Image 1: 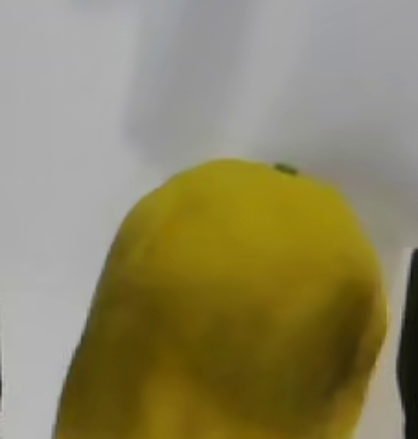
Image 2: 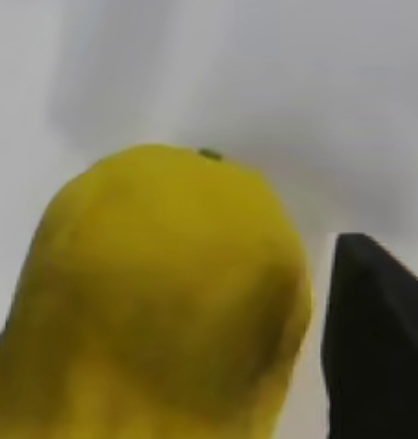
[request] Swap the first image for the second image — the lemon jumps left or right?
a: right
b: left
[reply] b
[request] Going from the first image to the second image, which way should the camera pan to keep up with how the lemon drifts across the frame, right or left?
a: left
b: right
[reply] a
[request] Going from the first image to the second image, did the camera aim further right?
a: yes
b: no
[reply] a
